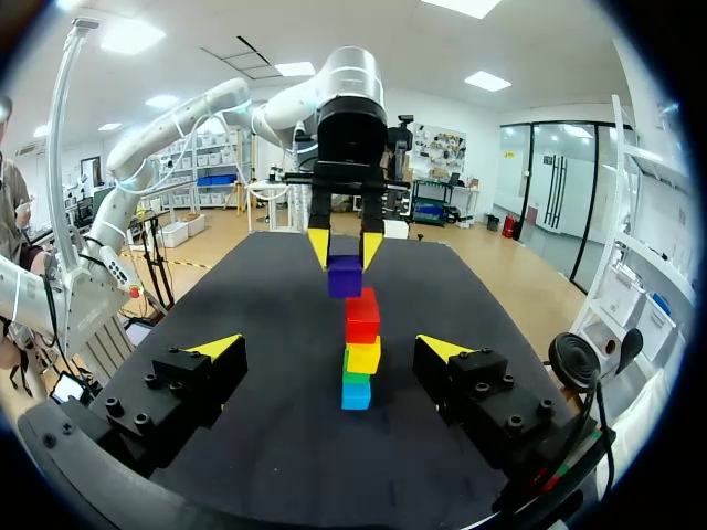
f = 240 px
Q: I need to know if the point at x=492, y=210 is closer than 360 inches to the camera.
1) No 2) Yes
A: 2
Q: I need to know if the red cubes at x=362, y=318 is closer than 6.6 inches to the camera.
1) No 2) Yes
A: 1
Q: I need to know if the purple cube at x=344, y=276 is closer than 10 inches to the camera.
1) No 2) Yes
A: 2
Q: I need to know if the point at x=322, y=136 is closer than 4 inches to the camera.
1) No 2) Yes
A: 1
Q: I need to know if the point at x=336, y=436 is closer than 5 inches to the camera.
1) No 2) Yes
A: 1
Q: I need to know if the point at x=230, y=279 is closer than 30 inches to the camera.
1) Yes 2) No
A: 1
